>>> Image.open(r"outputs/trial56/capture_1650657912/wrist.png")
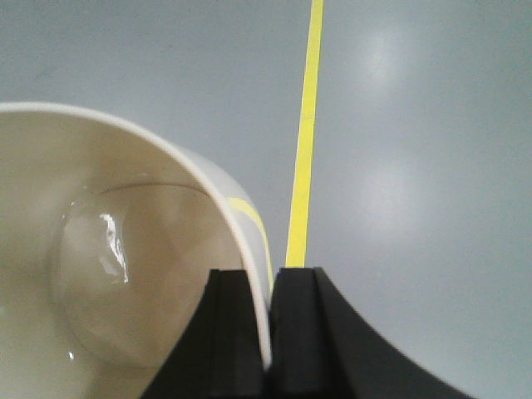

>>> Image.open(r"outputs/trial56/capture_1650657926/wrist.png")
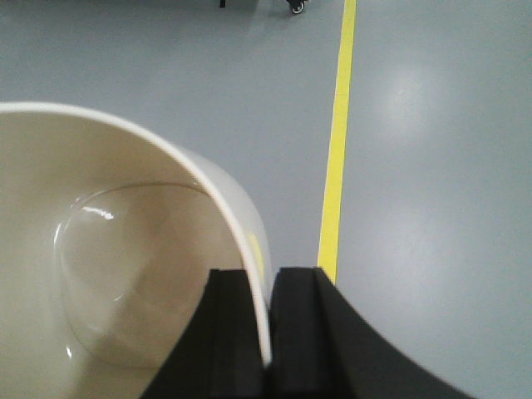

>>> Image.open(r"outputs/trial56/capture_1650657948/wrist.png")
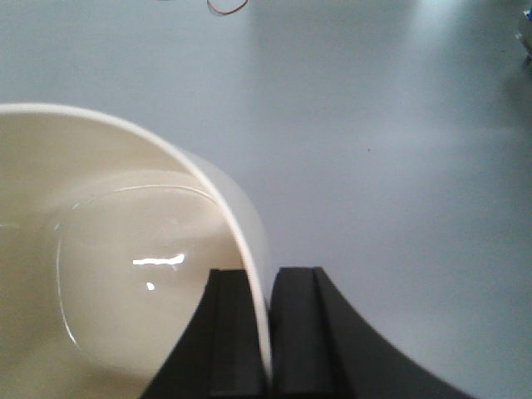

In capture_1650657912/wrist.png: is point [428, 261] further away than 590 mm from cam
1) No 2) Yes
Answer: 2) Yes
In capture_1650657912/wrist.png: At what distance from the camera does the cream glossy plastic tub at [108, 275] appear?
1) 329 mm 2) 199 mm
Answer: 2) 199 mm
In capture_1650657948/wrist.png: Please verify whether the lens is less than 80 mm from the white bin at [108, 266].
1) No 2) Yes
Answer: 1) No
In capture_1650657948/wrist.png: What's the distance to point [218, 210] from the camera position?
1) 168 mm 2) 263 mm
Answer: 1) 168 mm
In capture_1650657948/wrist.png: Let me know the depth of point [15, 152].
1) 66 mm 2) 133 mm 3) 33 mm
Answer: 2) 133 mm
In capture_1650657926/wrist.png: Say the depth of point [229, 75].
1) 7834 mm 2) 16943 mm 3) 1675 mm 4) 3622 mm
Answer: 3) 1675 mm
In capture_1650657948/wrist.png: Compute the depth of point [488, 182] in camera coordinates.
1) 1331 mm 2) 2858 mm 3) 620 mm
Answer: 1) 1331 mm
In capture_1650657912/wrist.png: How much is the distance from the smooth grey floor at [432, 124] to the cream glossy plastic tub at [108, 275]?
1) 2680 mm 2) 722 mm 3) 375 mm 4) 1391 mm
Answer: 4) 1391 mm
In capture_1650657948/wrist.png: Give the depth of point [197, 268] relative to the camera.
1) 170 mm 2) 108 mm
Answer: 1) 170 mm
